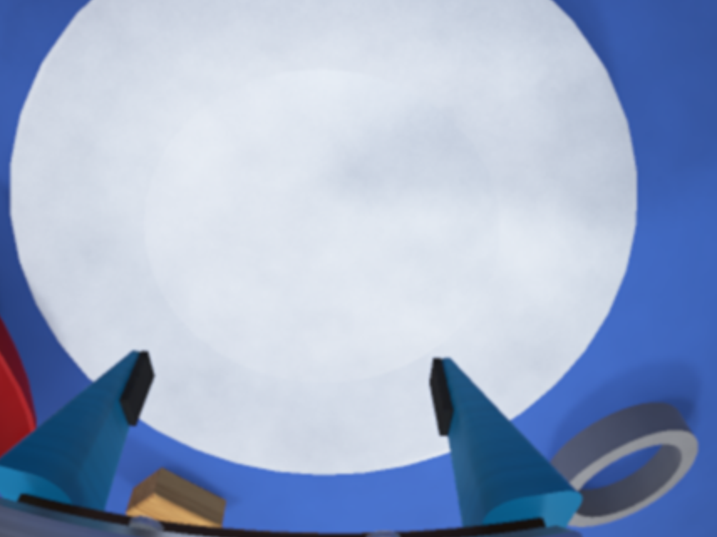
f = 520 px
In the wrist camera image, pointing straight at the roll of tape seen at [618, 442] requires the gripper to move down.
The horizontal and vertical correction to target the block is 81 millimeters left and 184 millimeters down.
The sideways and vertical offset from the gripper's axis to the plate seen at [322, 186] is 6 millimeters right and 6 millimeters up.
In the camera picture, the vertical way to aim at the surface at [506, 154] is up.
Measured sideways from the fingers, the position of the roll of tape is 166 millimeters right.
